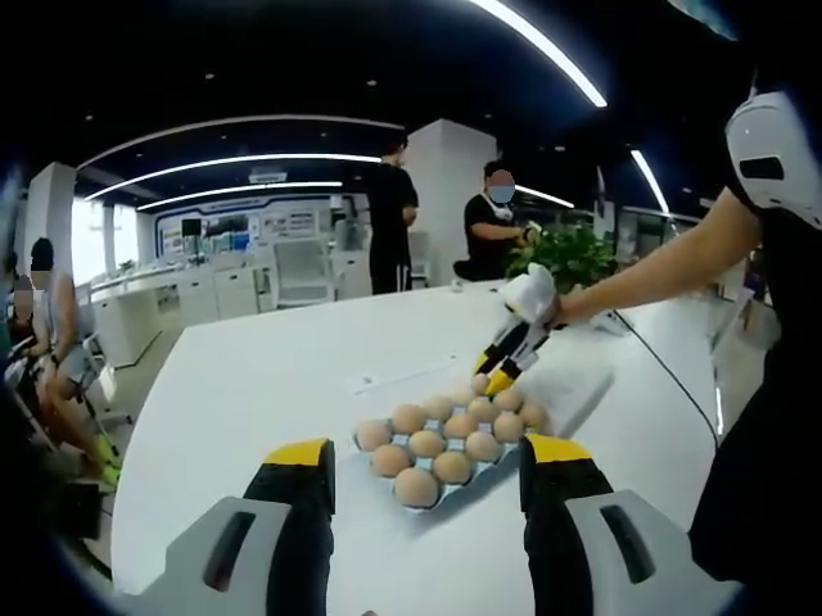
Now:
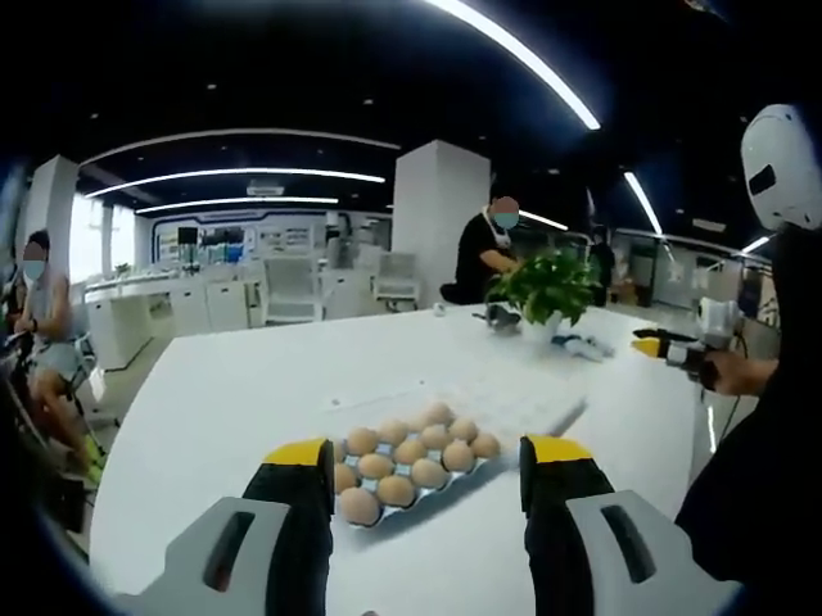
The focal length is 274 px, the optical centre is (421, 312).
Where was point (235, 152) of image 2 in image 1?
[236, 140]
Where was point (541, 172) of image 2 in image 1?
[547, 149]
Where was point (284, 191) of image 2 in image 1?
[287, 177]
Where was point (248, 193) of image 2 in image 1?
[250, 181]
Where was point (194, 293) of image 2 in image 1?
[202, 282]
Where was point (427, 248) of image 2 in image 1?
[437, 226]
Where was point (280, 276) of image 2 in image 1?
[290, 260]
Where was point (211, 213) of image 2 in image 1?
[213, 204]
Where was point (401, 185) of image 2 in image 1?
[406, 165]
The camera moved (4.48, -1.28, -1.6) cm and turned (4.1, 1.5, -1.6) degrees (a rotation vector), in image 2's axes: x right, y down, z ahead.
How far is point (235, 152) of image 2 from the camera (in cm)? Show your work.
Same point in image 1: (236, 140)
Lens distortion: too large to triangulate
Depth by eye ≈ 299.2 cm
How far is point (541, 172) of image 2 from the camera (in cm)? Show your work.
Same point in image 1: (547, 149)
Lens distortion: too large to triangulate
Depth by eye ≈ 386.2 cm
